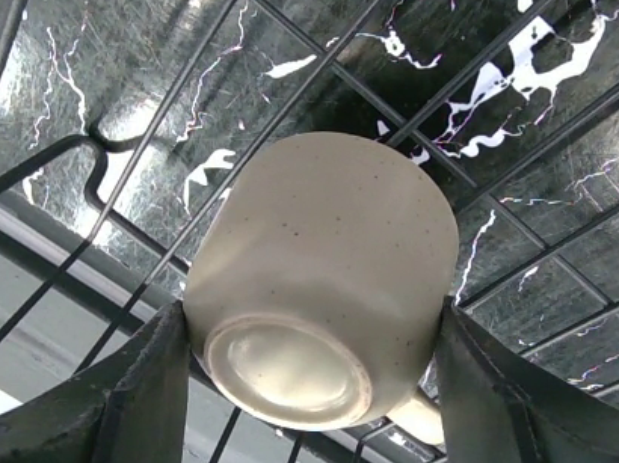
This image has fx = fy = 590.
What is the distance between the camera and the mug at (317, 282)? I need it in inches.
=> 4.7 inches
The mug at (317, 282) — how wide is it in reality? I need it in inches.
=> 2.3 inches
